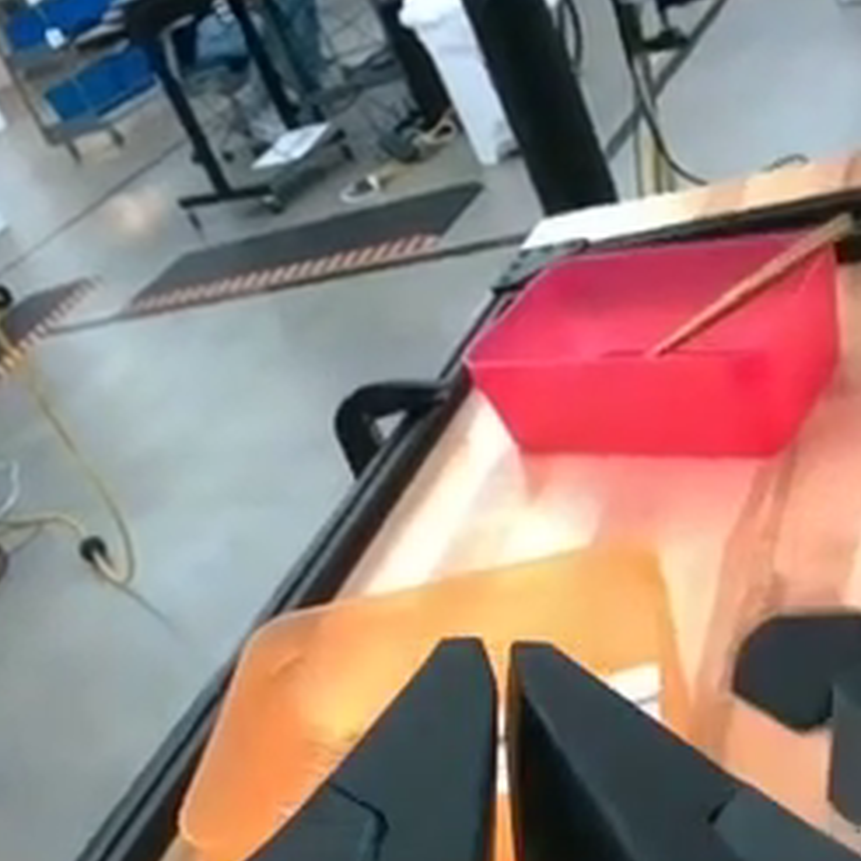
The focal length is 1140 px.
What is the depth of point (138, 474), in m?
3.097
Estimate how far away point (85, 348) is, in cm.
412.9
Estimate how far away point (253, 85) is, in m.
5.196
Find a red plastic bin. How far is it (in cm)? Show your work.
Pixel: (715, 397)
Edges: (470, 363), (837, 339)
Size in the image = sqrt((837 - 470)^2 + (363 - 339)^2) = 368 px
Real size ≈ 20.1 cm
Depth = focal length * real size / size in the image = 1140 * 20.1 / 368 = 62.3 cm
